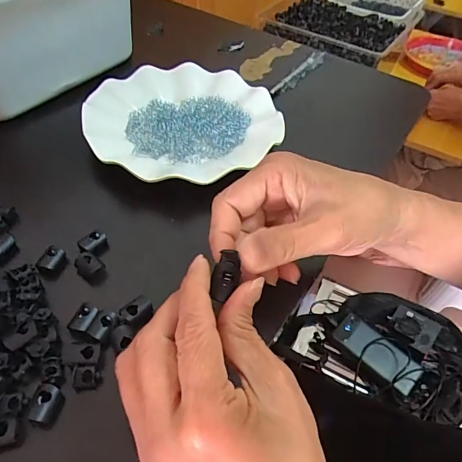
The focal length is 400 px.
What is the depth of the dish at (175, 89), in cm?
40.1
